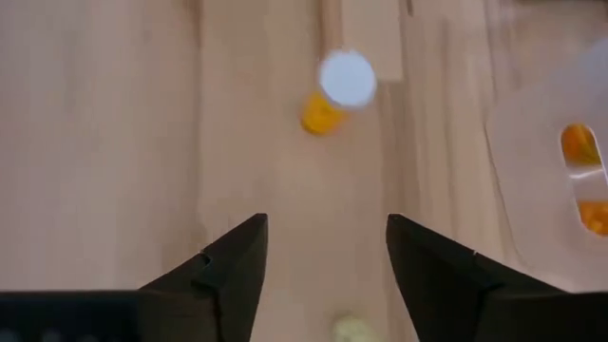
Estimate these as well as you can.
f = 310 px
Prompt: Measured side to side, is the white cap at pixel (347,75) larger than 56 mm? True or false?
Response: False

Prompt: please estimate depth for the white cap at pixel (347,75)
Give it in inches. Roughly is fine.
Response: Roughly 5 in

